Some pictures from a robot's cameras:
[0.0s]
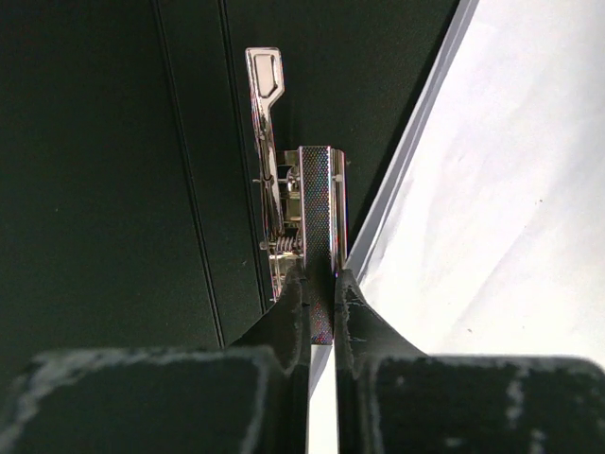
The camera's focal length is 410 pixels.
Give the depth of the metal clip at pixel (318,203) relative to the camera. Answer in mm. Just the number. 122
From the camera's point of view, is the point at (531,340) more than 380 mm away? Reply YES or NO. NO
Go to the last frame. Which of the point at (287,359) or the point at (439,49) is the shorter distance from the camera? point at (287,359)
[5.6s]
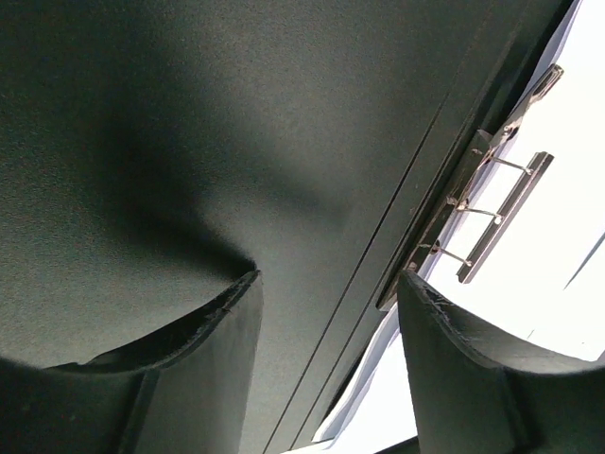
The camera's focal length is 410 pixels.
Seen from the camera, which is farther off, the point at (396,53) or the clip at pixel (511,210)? clip at pixel (511,210)
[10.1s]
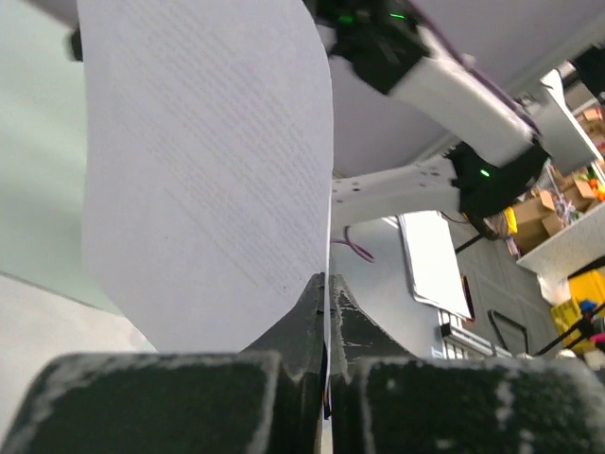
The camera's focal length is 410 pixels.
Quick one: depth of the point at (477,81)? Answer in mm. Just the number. 400
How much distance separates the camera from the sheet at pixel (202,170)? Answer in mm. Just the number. 152
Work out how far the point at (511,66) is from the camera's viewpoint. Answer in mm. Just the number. 747
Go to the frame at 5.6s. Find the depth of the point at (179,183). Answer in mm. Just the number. 119
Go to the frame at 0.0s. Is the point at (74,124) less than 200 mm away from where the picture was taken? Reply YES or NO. YES
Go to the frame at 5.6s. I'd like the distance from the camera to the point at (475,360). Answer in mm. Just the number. 67
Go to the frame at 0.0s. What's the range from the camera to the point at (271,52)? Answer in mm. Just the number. 124
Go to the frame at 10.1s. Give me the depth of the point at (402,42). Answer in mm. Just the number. 338
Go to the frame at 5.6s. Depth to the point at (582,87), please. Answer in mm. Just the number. 194
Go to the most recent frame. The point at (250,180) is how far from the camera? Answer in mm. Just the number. 145
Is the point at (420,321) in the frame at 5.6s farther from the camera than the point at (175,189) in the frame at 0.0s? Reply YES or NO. NO
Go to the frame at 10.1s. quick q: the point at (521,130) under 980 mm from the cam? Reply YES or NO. YES
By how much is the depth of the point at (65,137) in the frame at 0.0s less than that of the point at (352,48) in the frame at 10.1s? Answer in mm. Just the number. 205
